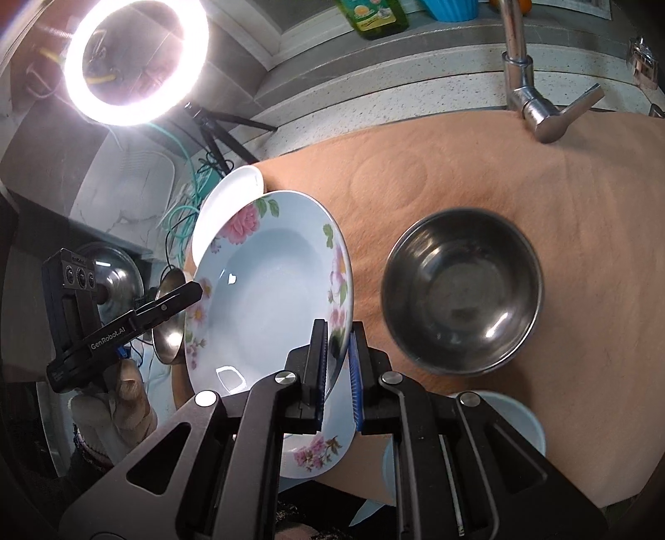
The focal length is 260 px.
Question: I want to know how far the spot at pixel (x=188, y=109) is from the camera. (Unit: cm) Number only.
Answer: 32.3

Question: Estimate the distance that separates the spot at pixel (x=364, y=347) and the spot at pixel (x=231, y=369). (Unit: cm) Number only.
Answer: 14.4

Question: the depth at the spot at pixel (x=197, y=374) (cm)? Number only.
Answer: 18.2

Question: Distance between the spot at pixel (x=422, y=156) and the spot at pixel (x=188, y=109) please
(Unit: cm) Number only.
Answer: 37.7

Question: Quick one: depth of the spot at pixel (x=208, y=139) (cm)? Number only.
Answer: 39.1

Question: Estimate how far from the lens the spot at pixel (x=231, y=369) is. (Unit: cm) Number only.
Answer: 18.8

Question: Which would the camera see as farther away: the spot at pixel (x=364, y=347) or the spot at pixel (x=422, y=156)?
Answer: spot at pixel (x=422, y=156)

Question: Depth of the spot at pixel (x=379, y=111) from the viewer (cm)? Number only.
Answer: 35.1

